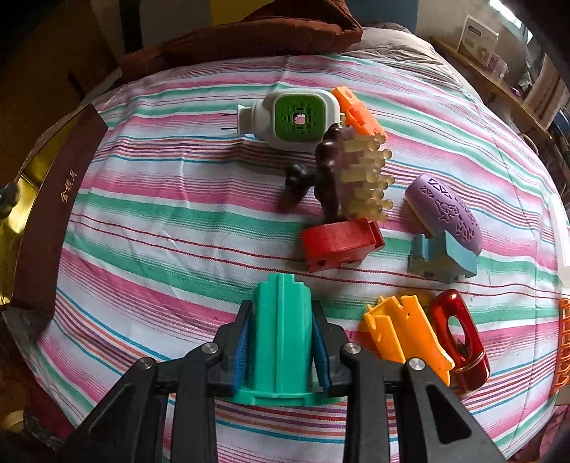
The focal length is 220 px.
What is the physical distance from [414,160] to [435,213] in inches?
2.91

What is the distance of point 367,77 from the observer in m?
0.217

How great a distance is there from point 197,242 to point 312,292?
8.2cm

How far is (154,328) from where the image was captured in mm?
119

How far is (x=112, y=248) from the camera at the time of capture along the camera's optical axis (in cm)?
14.1

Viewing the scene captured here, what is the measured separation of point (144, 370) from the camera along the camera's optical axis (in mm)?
61

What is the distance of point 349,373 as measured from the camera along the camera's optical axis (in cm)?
6.9

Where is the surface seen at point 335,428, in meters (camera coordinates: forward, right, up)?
(0.093, 0.033, -0.106)

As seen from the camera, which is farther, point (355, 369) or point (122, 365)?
point (122, 365)

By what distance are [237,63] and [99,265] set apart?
0.324 m

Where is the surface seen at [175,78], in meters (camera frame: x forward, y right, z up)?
(0.242, -0.169, 0.275)

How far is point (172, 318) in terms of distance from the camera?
0.122 metres

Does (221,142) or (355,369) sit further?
(221,142)

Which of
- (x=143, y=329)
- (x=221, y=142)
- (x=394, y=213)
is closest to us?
(x=143, y=329)

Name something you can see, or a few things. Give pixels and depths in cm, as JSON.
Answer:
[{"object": "teal ribbed block", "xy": [283, 335], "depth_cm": 9.0}]

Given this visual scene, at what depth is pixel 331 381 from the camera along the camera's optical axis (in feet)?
0.216

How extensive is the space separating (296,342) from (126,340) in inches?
4.65

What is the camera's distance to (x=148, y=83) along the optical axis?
0.827 feet
